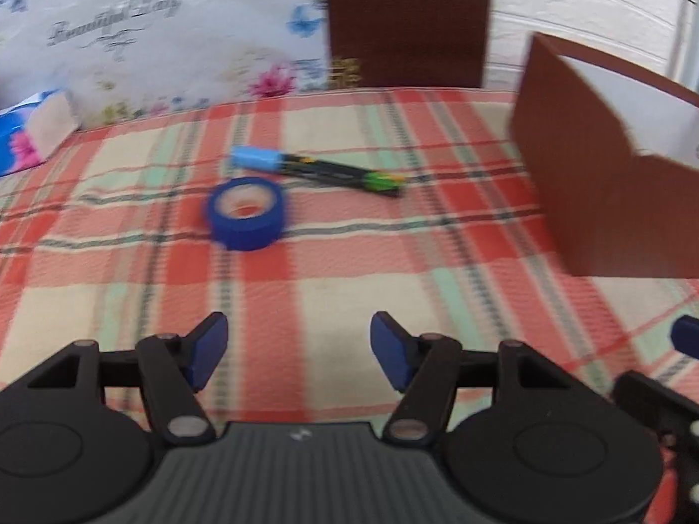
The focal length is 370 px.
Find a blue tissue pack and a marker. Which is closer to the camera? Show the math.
Blue tissue pack: pixel (14, 141), depth ≈ 32.9 cm
Marker: pixel (314, 167), depth ≈ 28.7 cm
Comparison: 28.7 < 32.9
Closer: marker
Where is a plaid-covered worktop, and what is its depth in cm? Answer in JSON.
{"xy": [332, 290], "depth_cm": 21.8}
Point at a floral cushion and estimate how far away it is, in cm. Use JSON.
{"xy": [143, 19], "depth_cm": 35.0}
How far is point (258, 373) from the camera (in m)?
0.181
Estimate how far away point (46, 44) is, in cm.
34.4
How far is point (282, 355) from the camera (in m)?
0.188
